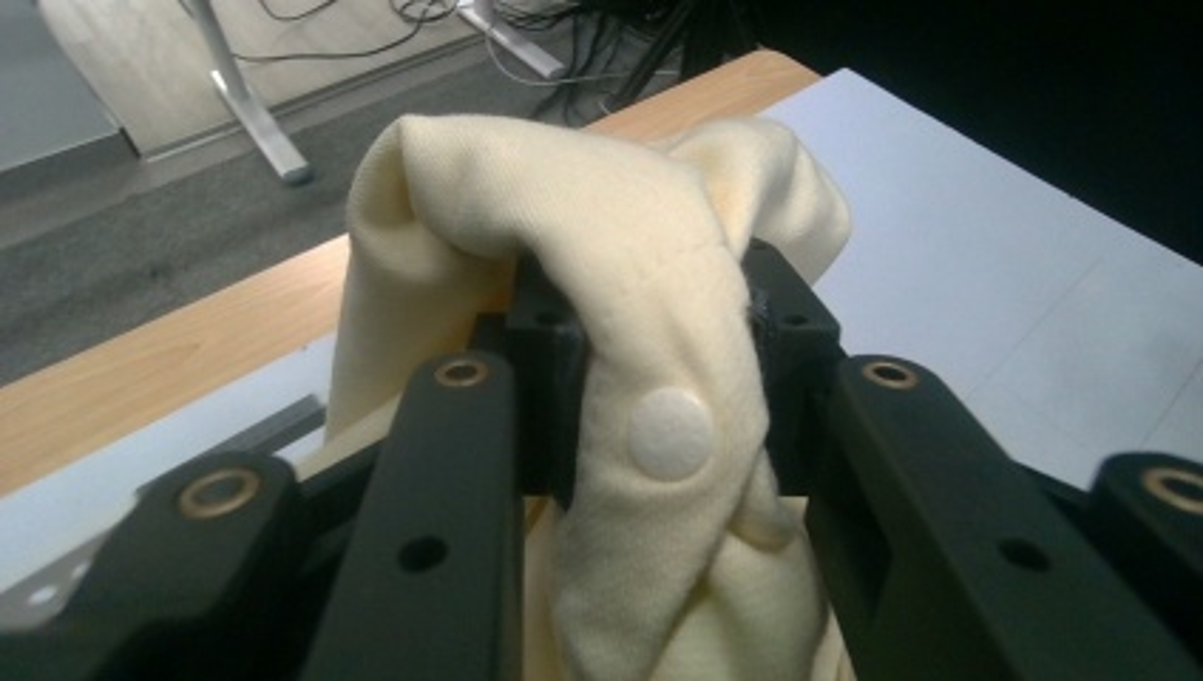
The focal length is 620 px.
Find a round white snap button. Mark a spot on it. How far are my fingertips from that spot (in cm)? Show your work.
Where the fingertips would meet: at (628, 314), depth ≈ 10.8 cm
Round white snap button: at (671, 432), depth ≈ 7.9 cm
Ahead = object depth - fingertip depth = 7.9 - 10.8 = -2.9 cm
Right of the fingertips ≈ 0.4 cm
Down from the fingertips ≈ 1.6 cm
Straight-line distance = √(ahead² + right² + down²) = √((-2.9)² + 0.4² + 1.6²) = 3.3 cm
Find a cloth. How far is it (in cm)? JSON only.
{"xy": [639, 285], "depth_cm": 8.3}
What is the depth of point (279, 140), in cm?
148.9
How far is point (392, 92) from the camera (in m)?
1.721
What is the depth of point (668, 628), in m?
0.079
